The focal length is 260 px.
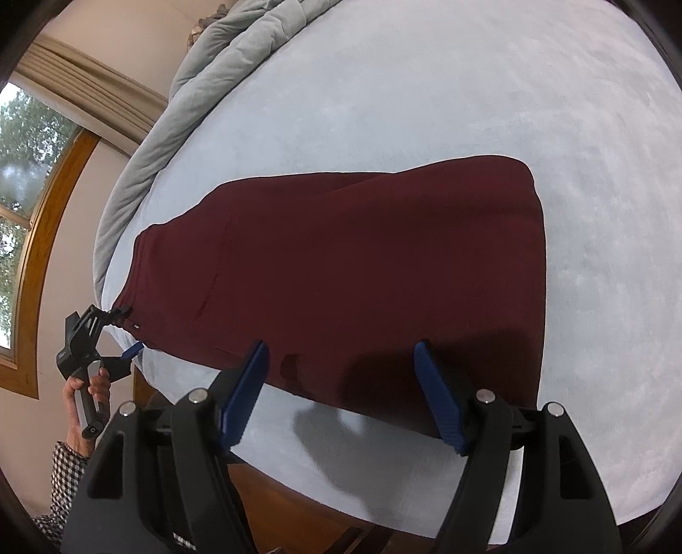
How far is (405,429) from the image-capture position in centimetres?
14.1

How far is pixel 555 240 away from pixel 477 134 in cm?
11.2

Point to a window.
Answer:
[17,171]

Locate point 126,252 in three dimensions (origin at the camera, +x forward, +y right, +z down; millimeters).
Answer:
(503, -554, -77)

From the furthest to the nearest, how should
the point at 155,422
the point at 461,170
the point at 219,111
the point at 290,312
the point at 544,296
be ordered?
the point at 219,111 → the point at 290,312 → the point at 461,170 → the point at 544,296 → the point at 155,422

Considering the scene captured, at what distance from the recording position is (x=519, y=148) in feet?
0.483

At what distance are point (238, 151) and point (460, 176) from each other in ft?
1.159

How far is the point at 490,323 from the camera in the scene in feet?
0.393

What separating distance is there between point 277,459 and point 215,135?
0.585m

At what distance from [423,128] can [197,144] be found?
55.0cm

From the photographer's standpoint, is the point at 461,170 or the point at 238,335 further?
the point at 238,335

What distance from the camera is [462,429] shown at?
0.063 m

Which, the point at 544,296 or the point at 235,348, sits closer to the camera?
the point at 544,296

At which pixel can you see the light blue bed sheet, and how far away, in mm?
(426, 85), 219 mm

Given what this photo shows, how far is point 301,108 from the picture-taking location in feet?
1.044

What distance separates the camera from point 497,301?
12.1cm

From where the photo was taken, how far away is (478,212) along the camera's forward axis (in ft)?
0.450

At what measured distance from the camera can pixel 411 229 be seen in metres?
0.156

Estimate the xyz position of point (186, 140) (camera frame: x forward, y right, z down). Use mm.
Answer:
(574, -443, -404)
